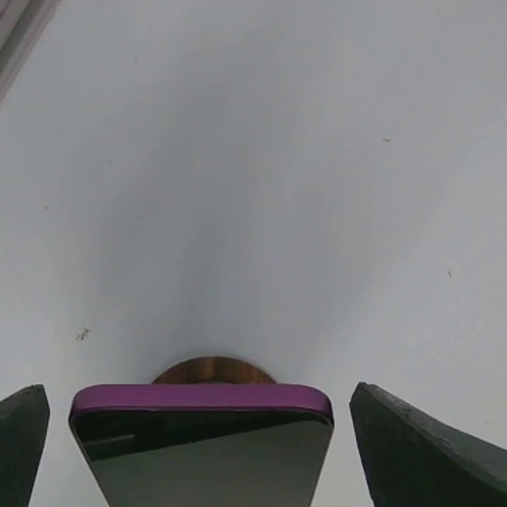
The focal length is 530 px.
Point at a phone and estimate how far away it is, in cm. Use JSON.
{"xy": [206, 468], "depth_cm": 16.0}
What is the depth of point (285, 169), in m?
0.281
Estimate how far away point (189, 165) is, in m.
0.282
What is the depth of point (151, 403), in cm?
13.4
